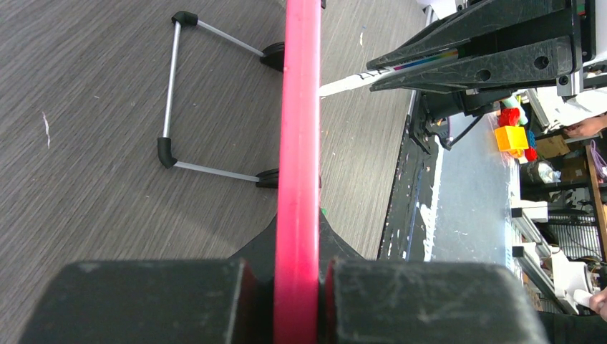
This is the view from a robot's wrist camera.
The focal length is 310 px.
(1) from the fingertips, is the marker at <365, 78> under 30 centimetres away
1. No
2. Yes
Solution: 2. Yes
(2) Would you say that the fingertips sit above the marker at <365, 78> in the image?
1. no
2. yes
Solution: 1. no
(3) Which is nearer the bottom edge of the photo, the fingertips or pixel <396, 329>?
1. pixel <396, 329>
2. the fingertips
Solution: 1. pixel <396, 329>
